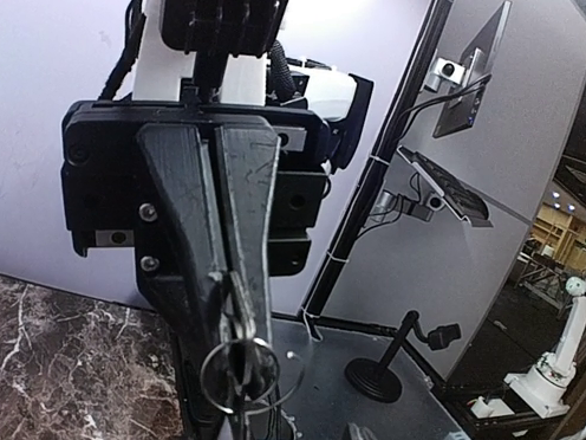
Input: Check: the point at 285,304 nearer than 170 cm to camera?
Output: yes
Input: Where along the depth axis is the point at 52,131, counting from the camera? No need to be exact.
Output: 54 cm
Input: which is nearer, the point at 564,257 or the point at 274,299
Output: the point at 274,299
Input: The point at 101,182 further away than the point at 394,437?
Output: no
Input: Camera distance of the point at 440,94? No need to be exact.
Output: 72 cm
Input: Please compute the straight-line distance between the point at 564,257 and the point at 440,94. No need to be exact.
Output: 548 cm
